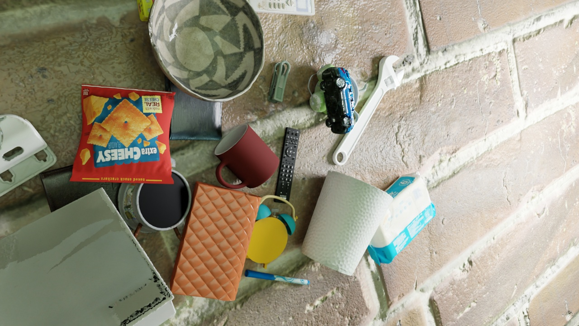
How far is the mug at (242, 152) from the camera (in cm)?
68.3
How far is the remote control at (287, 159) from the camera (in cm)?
77.0
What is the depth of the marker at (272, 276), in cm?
77.5
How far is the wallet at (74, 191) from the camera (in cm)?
59.2
